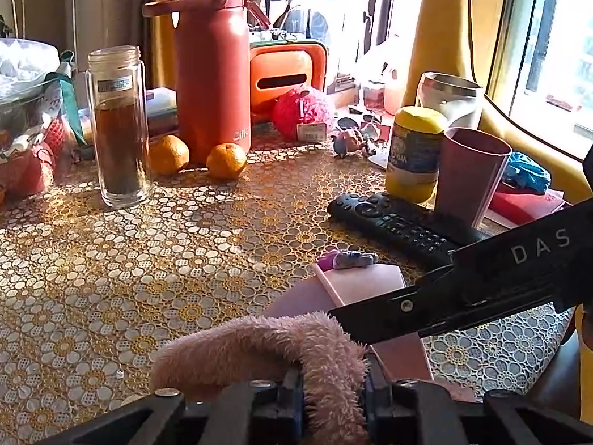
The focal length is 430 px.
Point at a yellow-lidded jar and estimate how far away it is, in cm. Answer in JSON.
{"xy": [415, 156], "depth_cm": 46.1}
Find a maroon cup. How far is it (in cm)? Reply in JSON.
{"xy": [471, 179], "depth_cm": 42.9}
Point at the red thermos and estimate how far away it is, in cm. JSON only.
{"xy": [212, 66], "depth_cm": 47.3}
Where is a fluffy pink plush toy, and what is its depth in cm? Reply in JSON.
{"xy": [276, 346], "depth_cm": 12.7}
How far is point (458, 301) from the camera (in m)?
0.156
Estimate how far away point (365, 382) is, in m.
0.113
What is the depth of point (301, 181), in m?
0.534
